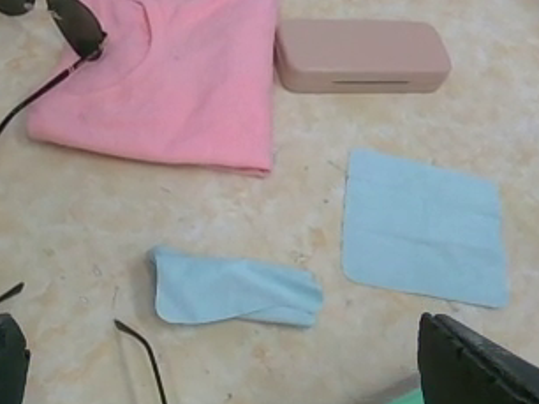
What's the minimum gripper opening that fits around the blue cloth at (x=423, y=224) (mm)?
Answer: About 135 mm across.
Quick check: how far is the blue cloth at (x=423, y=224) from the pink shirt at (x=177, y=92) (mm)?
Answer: Looks like 233 mm.
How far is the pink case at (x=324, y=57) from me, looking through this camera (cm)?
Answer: About 62.1 cm.
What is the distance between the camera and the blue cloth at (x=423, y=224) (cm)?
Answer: Approximately 57.2 cm.
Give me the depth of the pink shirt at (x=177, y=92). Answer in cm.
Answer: About 57.5 cm from the camera.
